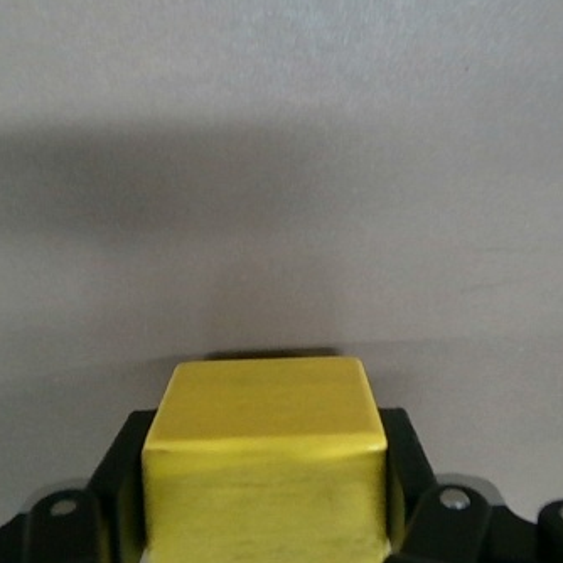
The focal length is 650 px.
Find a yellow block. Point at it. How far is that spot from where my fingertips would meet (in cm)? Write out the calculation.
Where the fingertips would meet: at (269, 440), depth ≈ 16.4 cm
Yellow block: at (265, 452), depth ≈ 12.9 cm
Ahead = object depth - fingertip depth = 12.9 - 16.4 = -3.5 cm
Right of the fingertips ≈ 0.1 cm
Down from the fingertips ≈ -1.0 cm
Distance = sqrt(ahead^2 + right^2 + down^2) = sqrt((-3.5)^2 + 0.1^2 + (-1.0)^2) = 3.6 cm
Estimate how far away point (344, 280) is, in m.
0.180
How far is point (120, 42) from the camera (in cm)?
16.3
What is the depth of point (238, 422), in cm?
13.7
